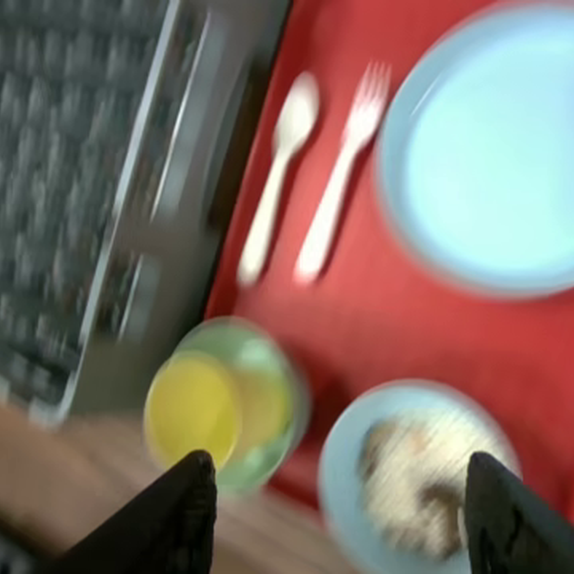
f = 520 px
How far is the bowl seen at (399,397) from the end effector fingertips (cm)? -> 24.8 cm
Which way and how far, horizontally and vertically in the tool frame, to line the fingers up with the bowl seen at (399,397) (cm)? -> right by 3.7 cm / down by 13.5 cm
